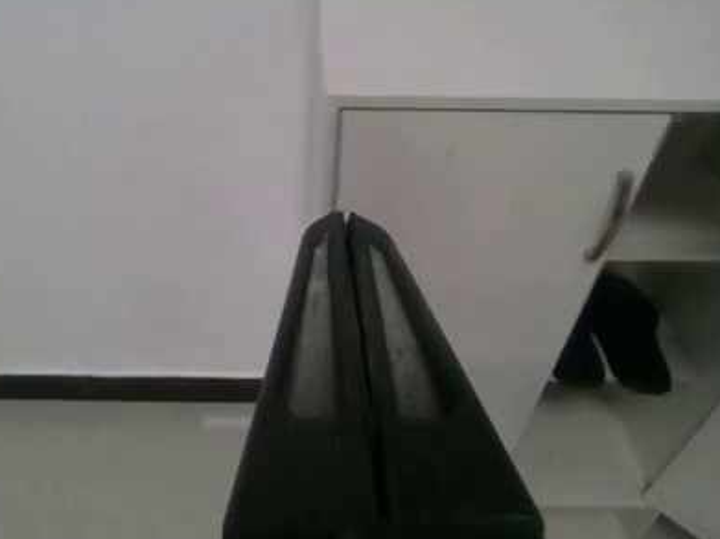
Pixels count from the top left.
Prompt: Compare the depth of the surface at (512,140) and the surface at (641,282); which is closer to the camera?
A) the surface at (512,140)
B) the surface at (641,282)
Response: A)

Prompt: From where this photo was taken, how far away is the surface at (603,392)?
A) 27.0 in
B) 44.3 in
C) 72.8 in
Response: B)

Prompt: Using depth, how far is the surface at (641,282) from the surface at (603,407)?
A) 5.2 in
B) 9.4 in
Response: B)

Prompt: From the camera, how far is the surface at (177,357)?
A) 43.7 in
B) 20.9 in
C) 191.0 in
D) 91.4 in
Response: A)

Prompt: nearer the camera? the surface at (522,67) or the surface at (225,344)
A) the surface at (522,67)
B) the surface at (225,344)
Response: A)

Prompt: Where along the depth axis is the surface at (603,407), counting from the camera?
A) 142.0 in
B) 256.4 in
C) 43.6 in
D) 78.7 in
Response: C)

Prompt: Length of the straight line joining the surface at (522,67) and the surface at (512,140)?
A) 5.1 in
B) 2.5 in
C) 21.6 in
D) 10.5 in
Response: B)

